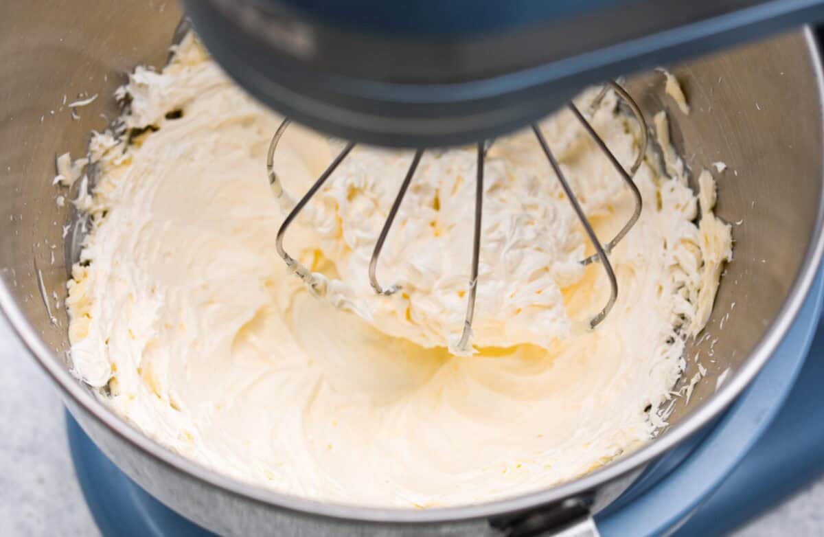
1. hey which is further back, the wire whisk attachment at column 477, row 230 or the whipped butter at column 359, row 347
The whipped butter.
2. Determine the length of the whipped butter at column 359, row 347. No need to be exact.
19 centimeters.
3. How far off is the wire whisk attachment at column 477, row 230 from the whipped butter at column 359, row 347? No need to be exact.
9 centimeters.
